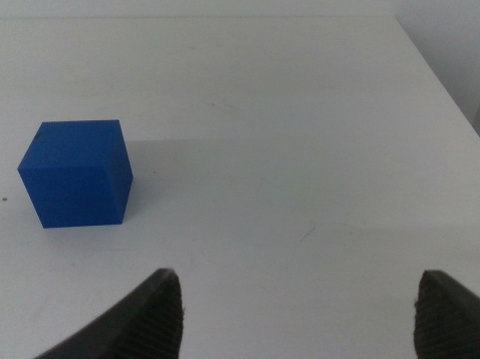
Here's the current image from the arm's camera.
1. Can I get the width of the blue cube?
7.3 centimeters
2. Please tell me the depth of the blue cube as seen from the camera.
27.5 centimeters
